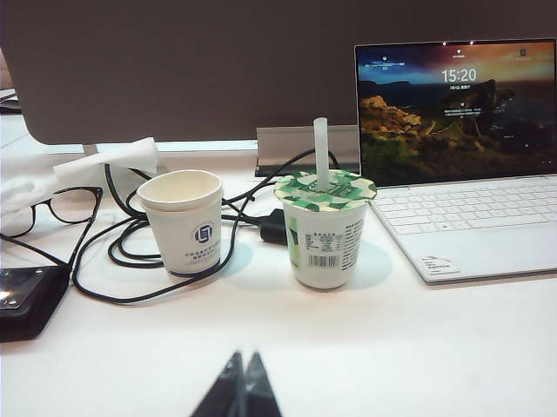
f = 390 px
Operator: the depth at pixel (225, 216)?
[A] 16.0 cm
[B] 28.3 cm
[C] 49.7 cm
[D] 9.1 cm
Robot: C
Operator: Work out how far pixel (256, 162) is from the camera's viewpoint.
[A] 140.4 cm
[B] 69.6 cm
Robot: B
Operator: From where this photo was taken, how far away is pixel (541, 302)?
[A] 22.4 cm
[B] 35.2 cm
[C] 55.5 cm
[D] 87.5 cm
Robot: B
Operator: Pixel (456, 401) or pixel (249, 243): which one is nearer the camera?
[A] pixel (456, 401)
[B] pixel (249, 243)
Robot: A
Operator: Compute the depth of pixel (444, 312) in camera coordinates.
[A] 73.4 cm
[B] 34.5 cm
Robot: B
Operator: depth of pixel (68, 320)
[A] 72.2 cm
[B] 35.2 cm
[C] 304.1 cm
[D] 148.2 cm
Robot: B
